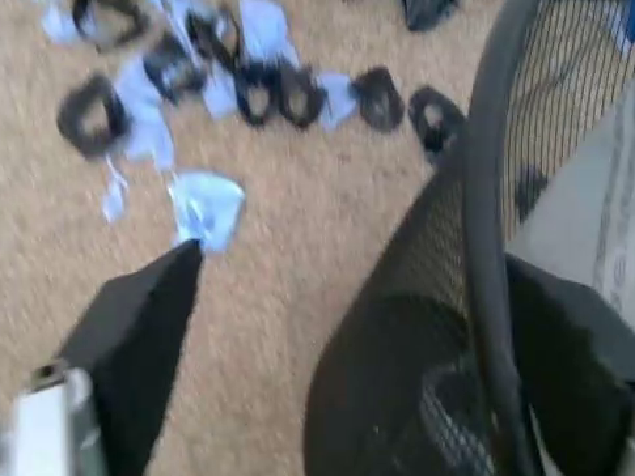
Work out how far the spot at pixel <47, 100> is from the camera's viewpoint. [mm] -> 358
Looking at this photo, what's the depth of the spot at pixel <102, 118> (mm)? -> 366
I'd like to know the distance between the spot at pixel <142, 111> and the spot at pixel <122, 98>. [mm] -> 19
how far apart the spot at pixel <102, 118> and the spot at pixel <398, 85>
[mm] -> 295
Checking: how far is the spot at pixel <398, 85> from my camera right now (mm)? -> 468
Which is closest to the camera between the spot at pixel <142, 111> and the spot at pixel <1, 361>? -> spot at pixel <1, 361>
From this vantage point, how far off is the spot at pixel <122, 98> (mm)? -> 374
